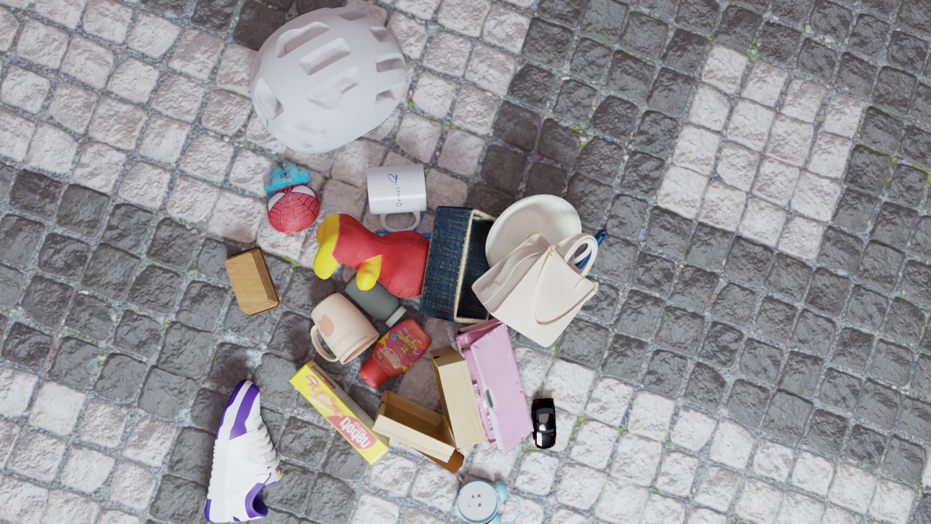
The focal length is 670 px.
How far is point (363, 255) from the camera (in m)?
1.075
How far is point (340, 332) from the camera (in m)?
1.119
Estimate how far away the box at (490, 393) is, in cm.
113.8
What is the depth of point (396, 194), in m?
1.131
